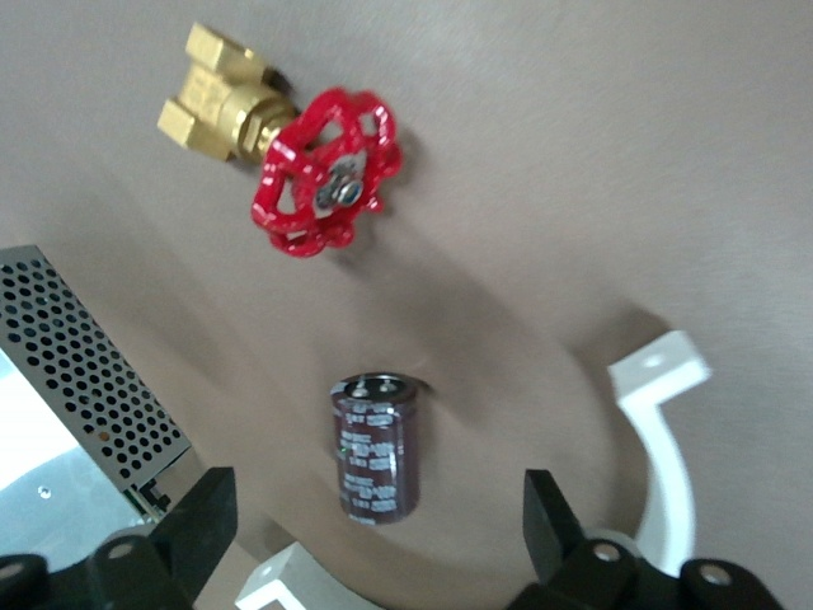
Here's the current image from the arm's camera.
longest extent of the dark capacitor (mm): 52
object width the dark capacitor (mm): 27
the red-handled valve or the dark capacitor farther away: dark capacitor
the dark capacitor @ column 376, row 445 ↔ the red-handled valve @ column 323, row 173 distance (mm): 88
